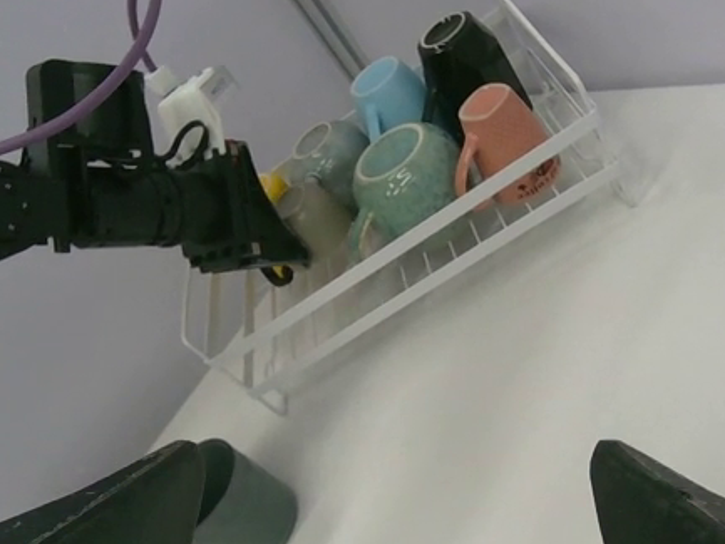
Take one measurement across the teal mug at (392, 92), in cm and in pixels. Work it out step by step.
Physical size ≈ 6.8 cm
Edge pixels: (358, 108), (420, 80)
Size in pixels = √((420 - 358)² + (108 - 80)²) = 68 px
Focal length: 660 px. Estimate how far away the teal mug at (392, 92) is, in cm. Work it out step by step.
Distance = focal length × physical size / size in pixels = 660 × 6.8 / 68 = 66.0 cm
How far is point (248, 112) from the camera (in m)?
0.82
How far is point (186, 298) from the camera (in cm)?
62.3
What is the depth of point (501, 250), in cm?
63.4
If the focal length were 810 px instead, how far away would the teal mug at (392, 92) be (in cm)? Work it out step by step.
Distance = focal length × physical size / size in pixels = 810 × 6.8 / 68 = 81.0 cm
